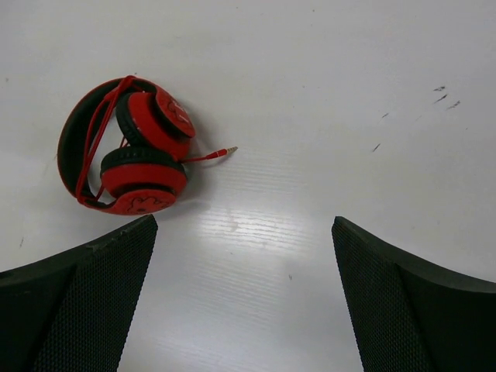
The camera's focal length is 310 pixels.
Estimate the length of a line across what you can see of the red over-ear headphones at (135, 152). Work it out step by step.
Real size: about 15.1 cm
Edge pixels: (90, 207), (177, 101)
Size in the image = sqrt((177 - 90)^2 + (207 - 101)^2) = 137 px
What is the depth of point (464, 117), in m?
0.30
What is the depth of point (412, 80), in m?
0.32
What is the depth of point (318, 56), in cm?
35.6
